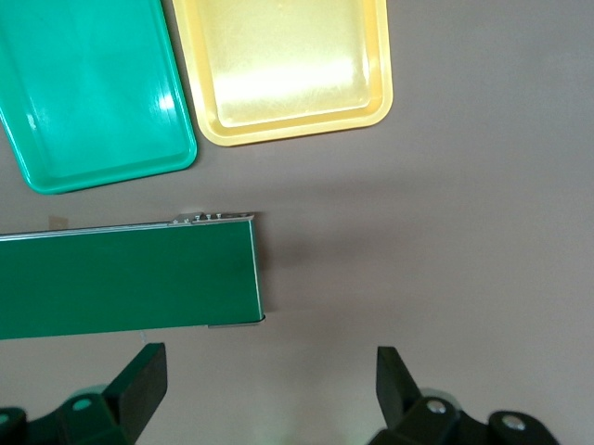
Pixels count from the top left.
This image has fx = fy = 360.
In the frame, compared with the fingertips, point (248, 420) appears lower.
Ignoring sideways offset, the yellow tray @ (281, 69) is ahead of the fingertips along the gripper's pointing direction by 36 centimetres.
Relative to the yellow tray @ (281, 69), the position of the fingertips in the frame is lower.
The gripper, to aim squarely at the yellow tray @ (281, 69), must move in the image up.
